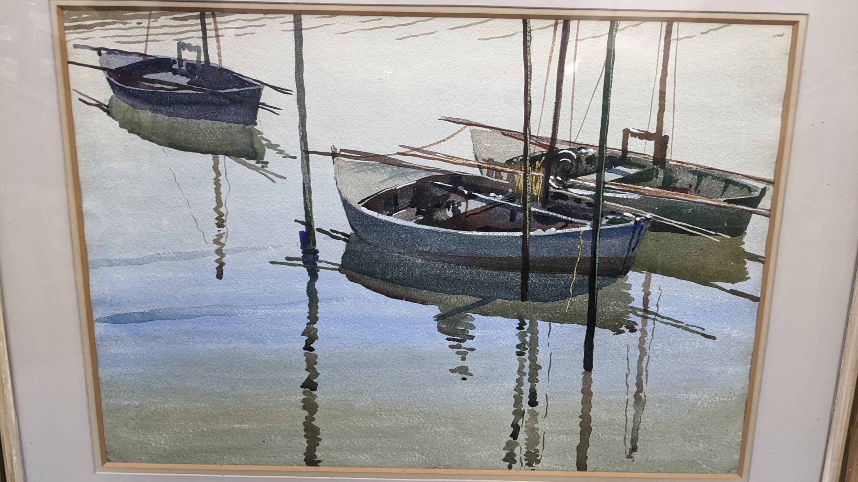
Length of the textured watercolour paper (longest side)? I need it in cm. Tell me briefly.

About 51.0 cm, I think.

Camera-to-textured watercolour paper range? I need it in cm. Tell me briefly.

I'd estimate 40.4 cm.

